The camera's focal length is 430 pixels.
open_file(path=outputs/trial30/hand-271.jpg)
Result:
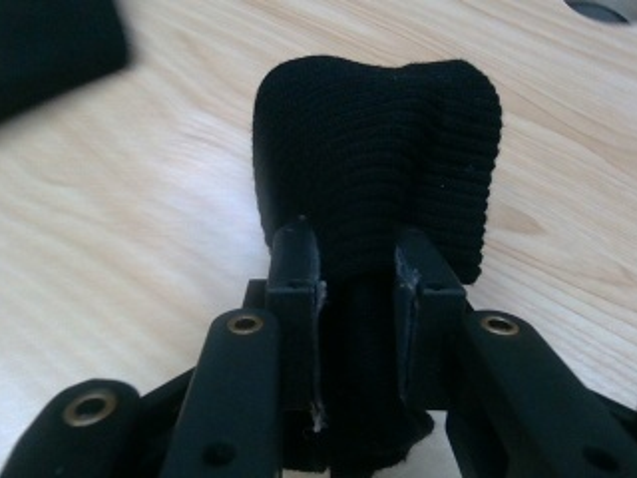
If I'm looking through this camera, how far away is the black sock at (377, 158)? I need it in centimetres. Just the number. 9.1
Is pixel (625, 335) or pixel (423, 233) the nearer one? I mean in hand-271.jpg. pixel (423, 233)
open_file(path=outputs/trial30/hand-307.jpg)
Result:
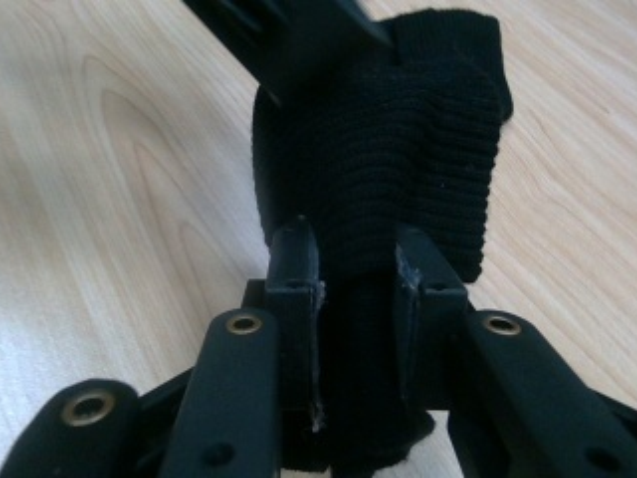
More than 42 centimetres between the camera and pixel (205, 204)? No
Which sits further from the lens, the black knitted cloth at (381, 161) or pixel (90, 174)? pixel (90, 174)
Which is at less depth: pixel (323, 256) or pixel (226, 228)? pixel (323, 256)
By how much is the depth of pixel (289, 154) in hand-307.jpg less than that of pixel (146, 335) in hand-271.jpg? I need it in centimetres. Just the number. 3.8
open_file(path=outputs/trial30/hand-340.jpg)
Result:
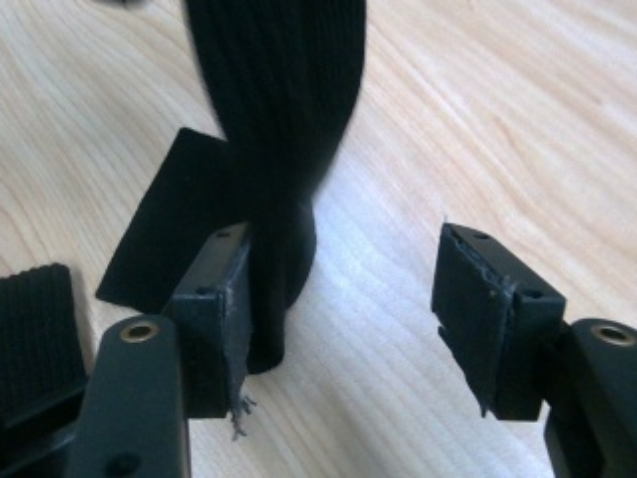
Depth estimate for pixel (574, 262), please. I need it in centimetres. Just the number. 18.5
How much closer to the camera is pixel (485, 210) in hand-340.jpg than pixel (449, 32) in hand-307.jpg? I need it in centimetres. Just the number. 6.4
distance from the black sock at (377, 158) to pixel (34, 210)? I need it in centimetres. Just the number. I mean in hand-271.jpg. 13.9
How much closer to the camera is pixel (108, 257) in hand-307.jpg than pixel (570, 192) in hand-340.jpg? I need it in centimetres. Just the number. 3.4
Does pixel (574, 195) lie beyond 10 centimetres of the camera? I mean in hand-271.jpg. Yes
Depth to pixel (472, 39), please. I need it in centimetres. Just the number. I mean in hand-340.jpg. 24.8
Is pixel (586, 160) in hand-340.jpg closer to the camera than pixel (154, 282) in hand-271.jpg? No
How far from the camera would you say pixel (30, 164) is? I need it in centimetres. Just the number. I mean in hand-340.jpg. 18.2
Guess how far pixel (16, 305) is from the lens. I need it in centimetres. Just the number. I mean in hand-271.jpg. 14.2
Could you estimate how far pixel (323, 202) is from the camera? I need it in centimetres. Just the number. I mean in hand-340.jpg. 18.7
